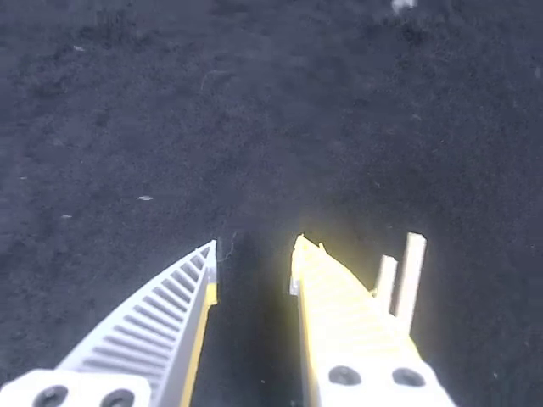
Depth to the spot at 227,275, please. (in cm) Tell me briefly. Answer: Estimated at 13.9 centimeters.
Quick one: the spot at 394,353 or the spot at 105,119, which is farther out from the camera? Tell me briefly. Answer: The spot at 105,119, I'd say.
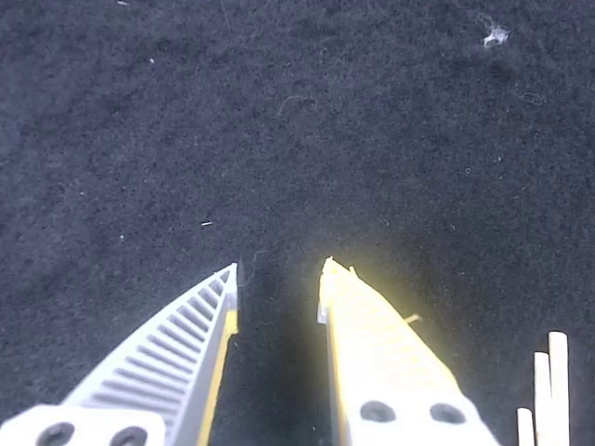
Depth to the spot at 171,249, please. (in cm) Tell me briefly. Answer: Estimated at 13.5 centimeters.
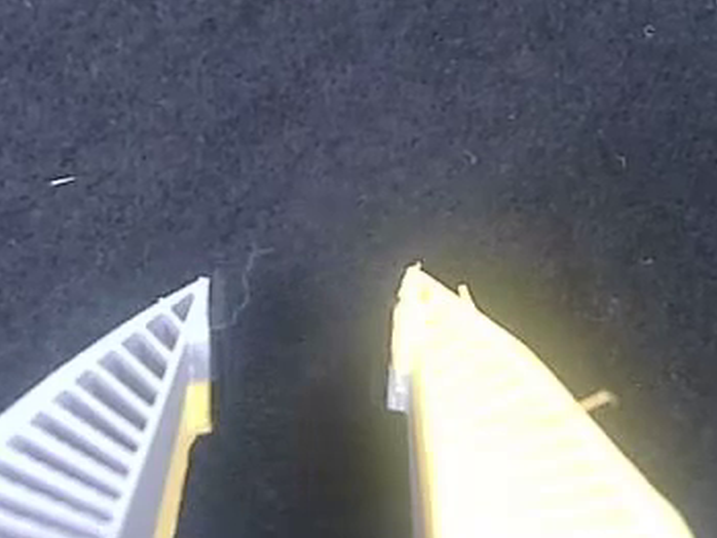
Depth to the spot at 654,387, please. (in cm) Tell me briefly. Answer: Estimated at 15.6 centimeters.
